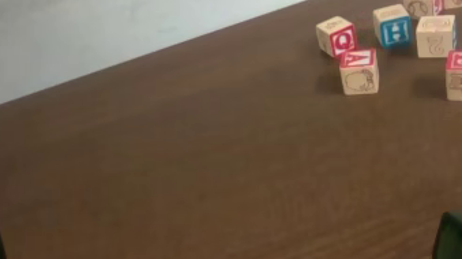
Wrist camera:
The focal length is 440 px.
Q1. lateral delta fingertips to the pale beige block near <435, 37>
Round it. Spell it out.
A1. Twenty centimetres right

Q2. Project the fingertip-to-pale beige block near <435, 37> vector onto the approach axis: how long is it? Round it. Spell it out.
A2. Thirty-one centimetres

